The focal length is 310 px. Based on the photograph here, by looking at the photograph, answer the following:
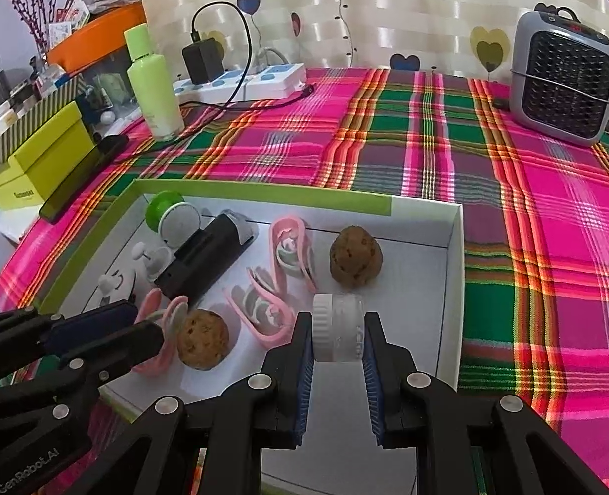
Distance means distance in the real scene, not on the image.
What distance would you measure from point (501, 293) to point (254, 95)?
1.167 feet

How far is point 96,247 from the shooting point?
0.192 metres

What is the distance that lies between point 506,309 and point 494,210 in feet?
0.255

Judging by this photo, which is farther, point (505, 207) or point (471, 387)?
point (505, 207)

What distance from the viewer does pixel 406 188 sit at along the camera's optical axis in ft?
0.674

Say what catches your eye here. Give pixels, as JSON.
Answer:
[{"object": "small clear jar", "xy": [339, 330]}]

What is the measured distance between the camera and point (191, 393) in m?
0.137

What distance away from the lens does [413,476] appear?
0.311 ft

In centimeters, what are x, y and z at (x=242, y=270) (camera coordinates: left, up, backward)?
(3.8, -1.4, -18.2)

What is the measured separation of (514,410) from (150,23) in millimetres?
662

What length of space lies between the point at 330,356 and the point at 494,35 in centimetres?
47.8

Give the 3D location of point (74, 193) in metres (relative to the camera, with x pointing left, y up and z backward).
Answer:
(0.291, 0.066, -0.301)

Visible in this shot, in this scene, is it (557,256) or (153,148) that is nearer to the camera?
(557,256)

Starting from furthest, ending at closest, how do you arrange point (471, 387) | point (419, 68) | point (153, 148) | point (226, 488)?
point (419, 68)
point (153, 148)
point (471, 387)
point (226, 488)

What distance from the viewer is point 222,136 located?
0.298 meters

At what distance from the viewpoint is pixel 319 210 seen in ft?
0.576

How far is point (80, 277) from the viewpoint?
18.0 centimetres

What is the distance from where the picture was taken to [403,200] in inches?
5.94
